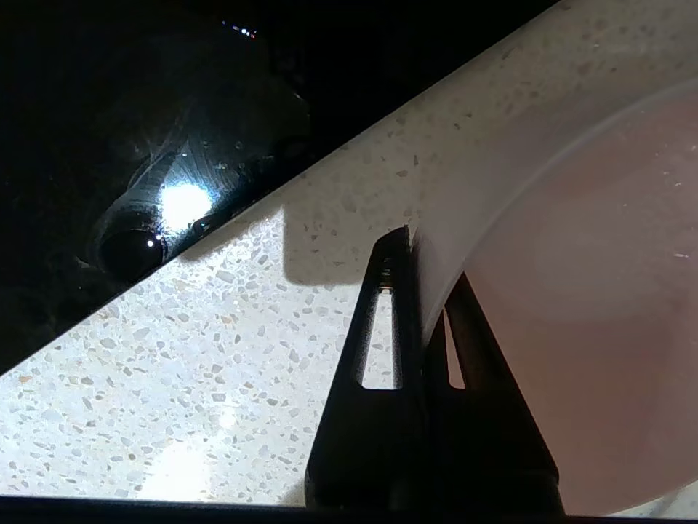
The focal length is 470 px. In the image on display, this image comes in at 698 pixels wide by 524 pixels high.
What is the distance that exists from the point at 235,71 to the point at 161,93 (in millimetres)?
24

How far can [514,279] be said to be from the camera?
0.17 meters

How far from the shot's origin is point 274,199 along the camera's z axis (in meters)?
0.16

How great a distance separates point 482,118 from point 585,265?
6.5cm

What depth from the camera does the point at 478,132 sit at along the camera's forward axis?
0.513ft

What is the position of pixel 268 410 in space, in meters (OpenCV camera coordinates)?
(-0.032, 0.060, 0.191)

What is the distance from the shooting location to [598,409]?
0.17 metres

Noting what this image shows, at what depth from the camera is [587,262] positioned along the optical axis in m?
0.17

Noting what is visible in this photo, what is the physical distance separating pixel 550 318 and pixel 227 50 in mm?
145

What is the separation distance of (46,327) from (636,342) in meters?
0.22

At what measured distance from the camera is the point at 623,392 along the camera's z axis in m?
0.17

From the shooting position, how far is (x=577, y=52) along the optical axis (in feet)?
0.48

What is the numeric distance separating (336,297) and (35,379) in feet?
0.39

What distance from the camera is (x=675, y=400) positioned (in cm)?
16.3

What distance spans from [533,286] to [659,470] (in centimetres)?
7.6

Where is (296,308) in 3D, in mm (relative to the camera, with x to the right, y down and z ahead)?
(-19, 17, 173)

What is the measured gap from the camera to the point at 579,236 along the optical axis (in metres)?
0.16

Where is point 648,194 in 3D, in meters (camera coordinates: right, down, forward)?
(0.099, -0.022, 0.151)
